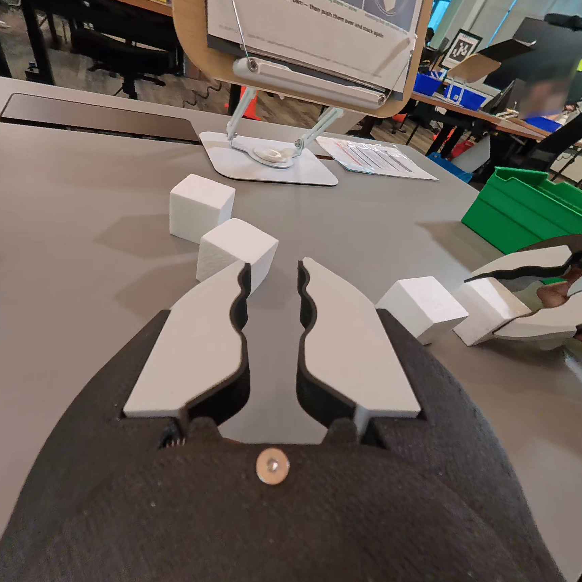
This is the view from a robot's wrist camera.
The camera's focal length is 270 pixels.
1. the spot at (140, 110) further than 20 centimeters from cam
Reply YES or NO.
YES.
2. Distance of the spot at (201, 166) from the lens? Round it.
39 centimeters.
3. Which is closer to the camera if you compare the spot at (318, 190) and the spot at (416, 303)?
The spot at (416, 303).
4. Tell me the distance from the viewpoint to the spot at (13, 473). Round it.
13 centimeters.
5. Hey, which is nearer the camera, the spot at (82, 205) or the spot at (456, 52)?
The spot at (82, 205).
